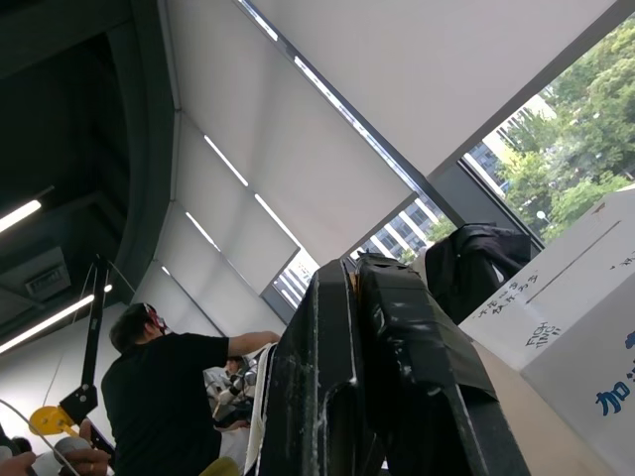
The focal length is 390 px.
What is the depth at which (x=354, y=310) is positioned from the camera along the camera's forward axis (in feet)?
0.234

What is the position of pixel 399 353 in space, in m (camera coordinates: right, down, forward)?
(0.013, 0.018, 0.060)

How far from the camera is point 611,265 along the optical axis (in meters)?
0.222

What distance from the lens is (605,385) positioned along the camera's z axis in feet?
0.666

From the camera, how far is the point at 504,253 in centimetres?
88.7

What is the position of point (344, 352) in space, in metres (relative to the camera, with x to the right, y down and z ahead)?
(0.005, 0.017, 0.061)

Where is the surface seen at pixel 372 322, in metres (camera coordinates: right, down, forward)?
(0.011, 0.015, 0.069)

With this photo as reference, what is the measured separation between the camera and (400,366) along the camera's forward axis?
0.059 m

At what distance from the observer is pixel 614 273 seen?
0.697ft

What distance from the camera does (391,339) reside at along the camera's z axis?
0.062 metres

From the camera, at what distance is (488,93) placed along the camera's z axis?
1.092 meters

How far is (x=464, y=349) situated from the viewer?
0.215 ft

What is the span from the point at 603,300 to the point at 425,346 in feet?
0.642
